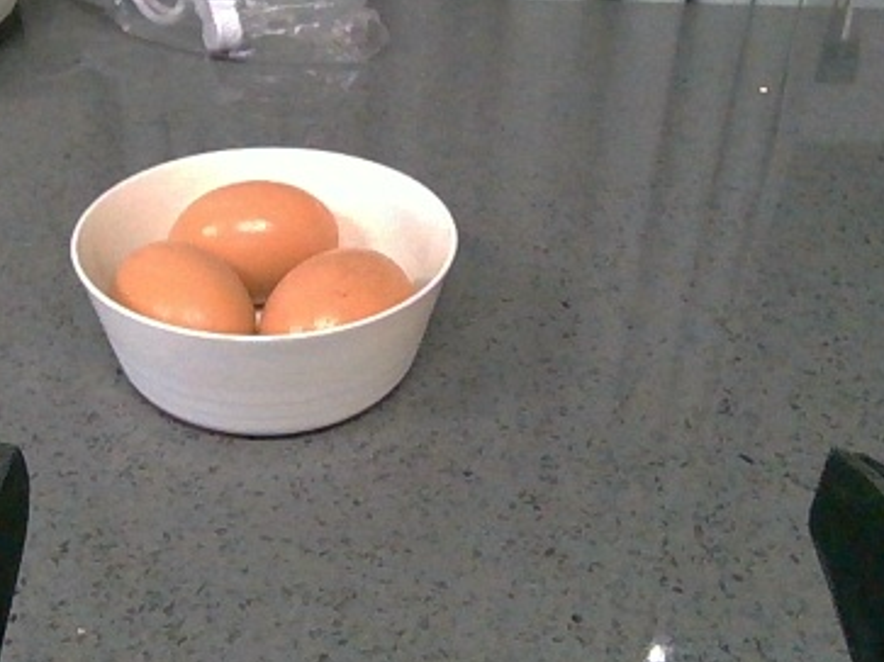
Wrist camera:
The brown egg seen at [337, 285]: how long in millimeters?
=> About 43 mm
